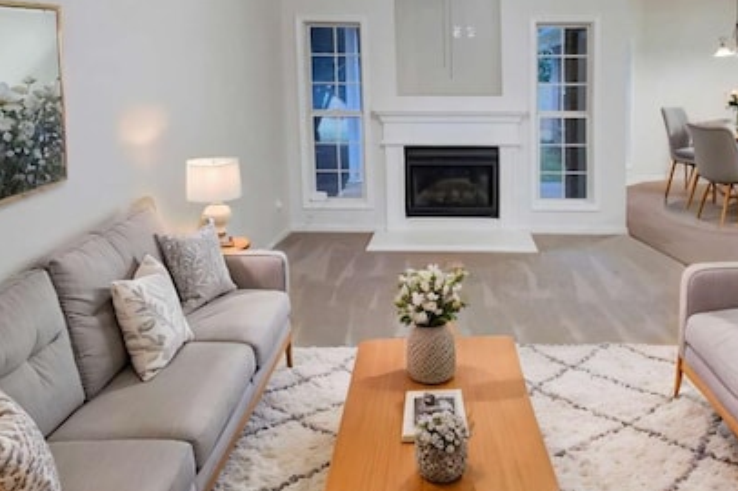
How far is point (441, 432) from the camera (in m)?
2.439
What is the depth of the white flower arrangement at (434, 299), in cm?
315.6
